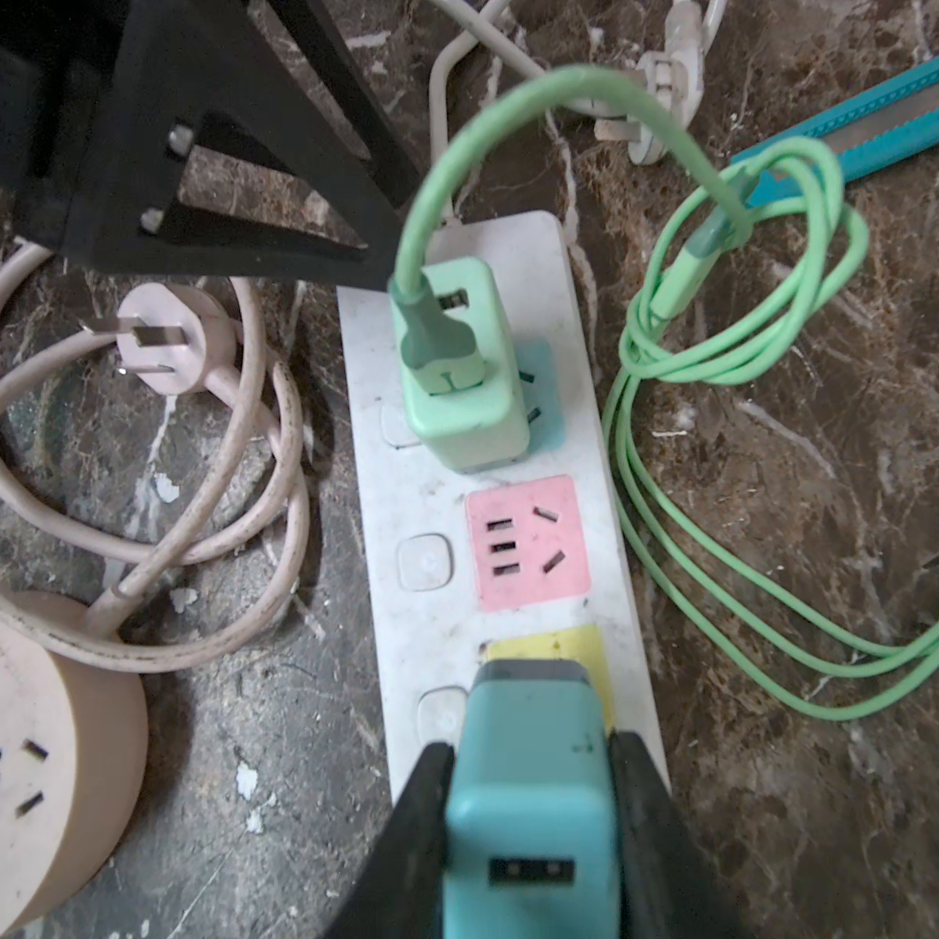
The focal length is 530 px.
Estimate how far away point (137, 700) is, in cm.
17.8
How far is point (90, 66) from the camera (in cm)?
9.9
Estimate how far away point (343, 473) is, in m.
0.20
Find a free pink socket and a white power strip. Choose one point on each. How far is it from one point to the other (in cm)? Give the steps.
Free pink socket: at (524, 519), depth: about 15.9 cm
White power strip: at (425, 552), depth: about 15.8 cm
Offset in the image plane: about 3.1 cm
Depth offset = 15.9 - 15.8 = 0.1 cm
Total distance = sqrt(offset in the image plane^2 + depth offset^2) = sqrt(3.1^2 + 0.1^2) = 3.1 cm
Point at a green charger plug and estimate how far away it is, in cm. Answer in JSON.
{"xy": [462, 383], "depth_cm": 11.4}
